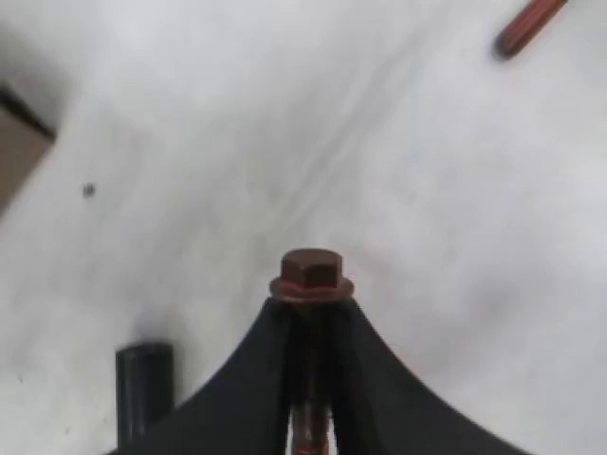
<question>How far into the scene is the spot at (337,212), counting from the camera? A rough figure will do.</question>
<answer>Approx. 18 centimeters.</answer>
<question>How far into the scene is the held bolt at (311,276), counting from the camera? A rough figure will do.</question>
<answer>Approx. 10 centimeters.</answer>
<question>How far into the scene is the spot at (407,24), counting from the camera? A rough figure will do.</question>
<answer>Approx. 18 centimeters.</answer>
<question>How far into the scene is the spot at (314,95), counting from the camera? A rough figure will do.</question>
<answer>Approx. 18 centimeters.</answer>
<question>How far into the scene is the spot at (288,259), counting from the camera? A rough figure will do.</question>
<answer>Approx. 11 centimeters.</answer>
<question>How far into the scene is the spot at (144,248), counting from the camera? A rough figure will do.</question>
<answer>Approx. 17 centimeters.</answer>
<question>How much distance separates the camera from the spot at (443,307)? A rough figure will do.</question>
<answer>Approx. 18 centimeters.</answer>
